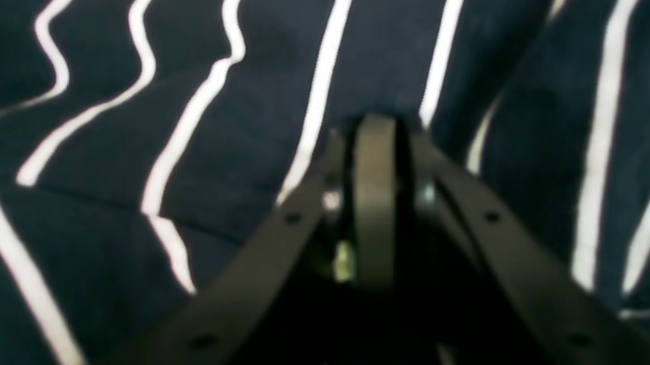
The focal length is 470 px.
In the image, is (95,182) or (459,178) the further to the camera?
(95,182)

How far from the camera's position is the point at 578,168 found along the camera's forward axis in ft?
0.316

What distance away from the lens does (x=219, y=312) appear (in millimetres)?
64

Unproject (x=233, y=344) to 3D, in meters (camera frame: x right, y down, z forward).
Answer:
(-0.011, 0.019, 0.058)

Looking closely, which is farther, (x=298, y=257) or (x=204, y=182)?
(x=204, y=182)

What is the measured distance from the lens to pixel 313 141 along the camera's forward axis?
0.119 metres

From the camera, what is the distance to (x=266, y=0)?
0.134 m

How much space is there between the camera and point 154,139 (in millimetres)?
130

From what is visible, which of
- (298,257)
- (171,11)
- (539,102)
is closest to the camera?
(298,257)

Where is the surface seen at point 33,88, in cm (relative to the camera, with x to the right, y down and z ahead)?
(-9.3, -3.1, 16.5)

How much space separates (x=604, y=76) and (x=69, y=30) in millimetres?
162

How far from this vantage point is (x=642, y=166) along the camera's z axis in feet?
0.309

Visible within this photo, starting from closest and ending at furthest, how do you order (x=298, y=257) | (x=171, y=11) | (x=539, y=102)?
(x=298, y=257) → (x=539, y=102) → (x=171, y=11)

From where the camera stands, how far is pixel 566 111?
9.9 cm

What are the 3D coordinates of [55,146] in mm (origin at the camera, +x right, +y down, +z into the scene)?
(-68, -9, 130)

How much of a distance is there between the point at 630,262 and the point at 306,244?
0.070 metres

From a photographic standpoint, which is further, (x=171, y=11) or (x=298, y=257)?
(x=171, y=11)

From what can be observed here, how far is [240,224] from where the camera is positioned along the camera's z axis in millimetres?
116

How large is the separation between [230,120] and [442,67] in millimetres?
56

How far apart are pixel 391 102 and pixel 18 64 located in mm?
130

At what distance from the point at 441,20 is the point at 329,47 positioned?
0.097 feet

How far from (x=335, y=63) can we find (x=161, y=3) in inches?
2.57

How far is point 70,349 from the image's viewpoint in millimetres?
114
